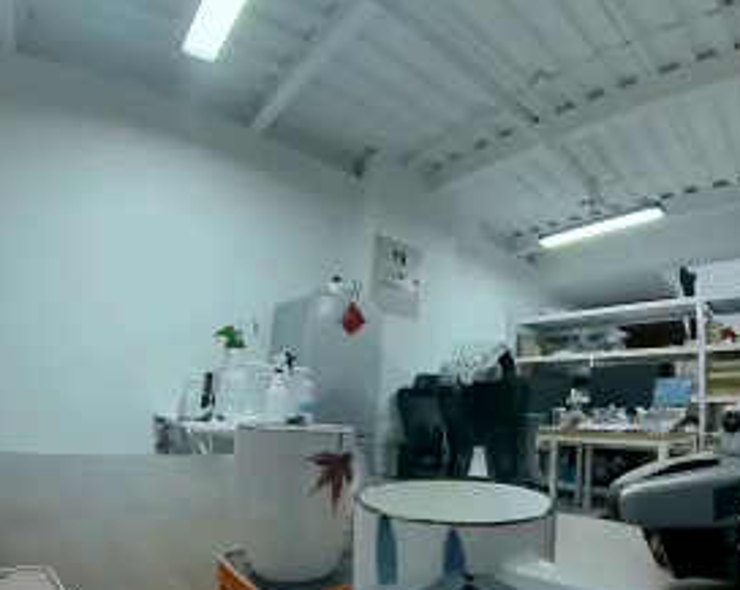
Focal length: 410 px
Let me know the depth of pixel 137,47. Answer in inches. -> 99.9in from the camera.
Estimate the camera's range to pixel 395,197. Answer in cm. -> Its depth is about 364.5cm.
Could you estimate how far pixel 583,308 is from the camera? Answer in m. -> Pixel 583,308 sits about 4.889m away.
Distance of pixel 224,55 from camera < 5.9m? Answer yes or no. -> Yes
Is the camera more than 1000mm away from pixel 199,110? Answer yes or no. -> Yes
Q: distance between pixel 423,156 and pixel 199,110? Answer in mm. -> approx 1825mm
